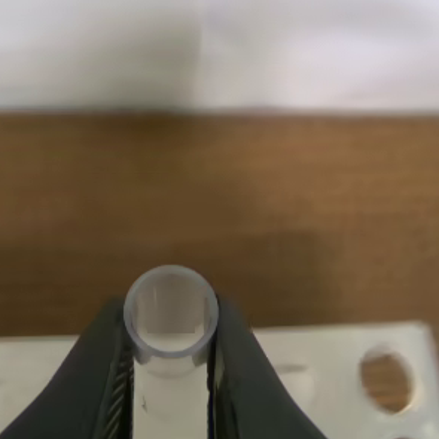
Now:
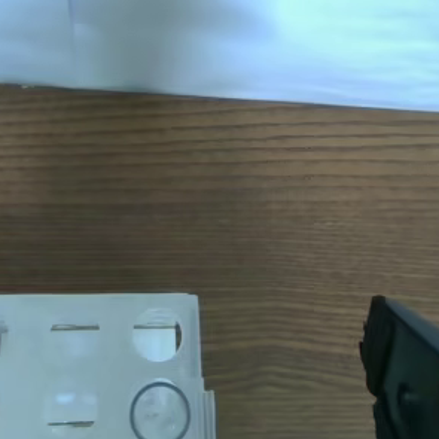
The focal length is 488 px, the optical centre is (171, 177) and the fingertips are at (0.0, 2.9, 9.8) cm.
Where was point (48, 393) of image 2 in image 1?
out of view
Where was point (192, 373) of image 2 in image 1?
out of view
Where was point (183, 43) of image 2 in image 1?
[326, 50]
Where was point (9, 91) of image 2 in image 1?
[119, 118]
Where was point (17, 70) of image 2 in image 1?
[128, 95]
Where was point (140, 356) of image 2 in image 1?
[370, 406]
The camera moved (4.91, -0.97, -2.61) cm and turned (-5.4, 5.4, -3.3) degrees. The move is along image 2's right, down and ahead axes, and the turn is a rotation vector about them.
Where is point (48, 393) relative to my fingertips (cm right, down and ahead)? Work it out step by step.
Match in image 1: out of view, so can't triangulate
Depth ≈ 16.6 cm
Right of the camera = (x - centre x) · depth / focal length = (48 - 171) · 16.6 / 488 = -4.2 cm
Down from the camera = (y - centre y) · depth / focal length = (393 - 177) · 16.6 / 488 = 7.3 cm
Offset = (right, down, depth) - fingertips = (-4.2, 7.3, 16.6) - (0.0, 2.9, 9.8) = (-4.2, 4.4, 6.8) cm
Between the fingers? no
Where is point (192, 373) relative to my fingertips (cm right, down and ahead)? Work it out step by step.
Match in image 1: out of view, so can't triangulate
Depth ≈ 17.2 cm
Right of the camera = (x - centre x) · depth / focal length = (192 - 171) · 17.2 / 488 = 0.7 cm
Down from the camera = (y - centre y) · depth / focal length = (373 - 177) · 17.2 / 488 = 6.9 cm
Offset = (right, down, depth) - fingertips = (0.7, 6.9, 17.2) - (0.0, 2.9, 9.8) = (0.7, 4.0, 7.4) cm
Between the fingers? no
